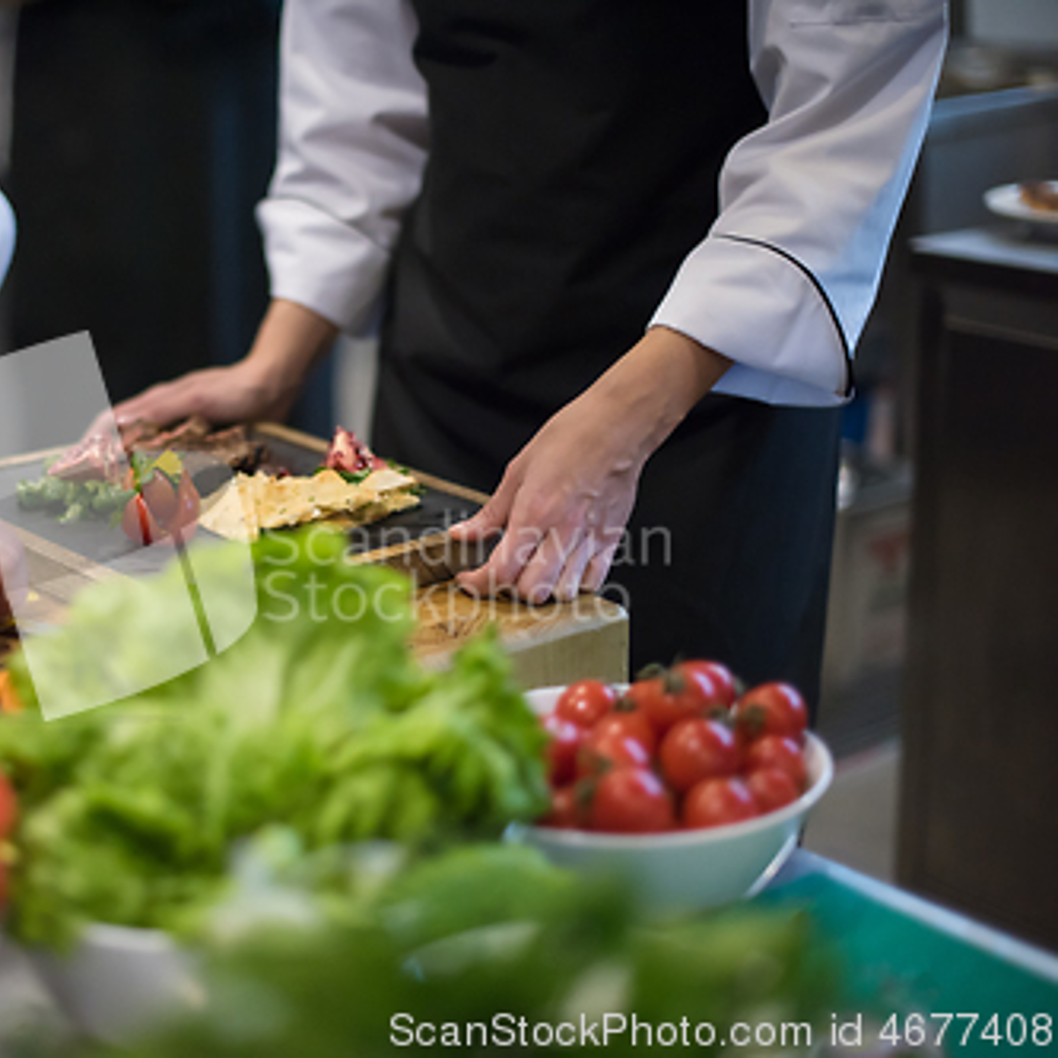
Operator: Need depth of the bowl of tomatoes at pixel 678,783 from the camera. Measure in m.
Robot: 1.165
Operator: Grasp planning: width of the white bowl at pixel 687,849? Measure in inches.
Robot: 5.9
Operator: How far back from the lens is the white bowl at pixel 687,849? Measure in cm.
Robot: 110.8
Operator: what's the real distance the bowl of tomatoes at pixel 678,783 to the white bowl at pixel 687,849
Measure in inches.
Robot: 2.5
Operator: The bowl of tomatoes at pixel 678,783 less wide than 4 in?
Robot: No
